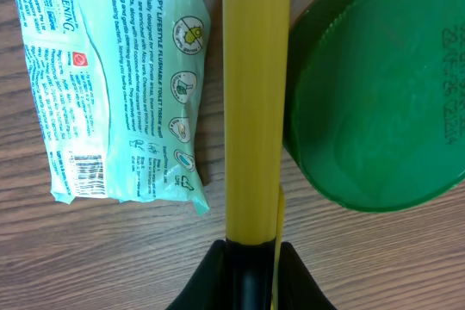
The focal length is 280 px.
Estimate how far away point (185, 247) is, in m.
0.19
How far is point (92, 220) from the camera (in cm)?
16.8
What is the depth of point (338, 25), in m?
0.06
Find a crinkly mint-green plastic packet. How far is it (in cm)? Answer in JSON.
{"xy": [116, 50], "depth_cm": 10.3}
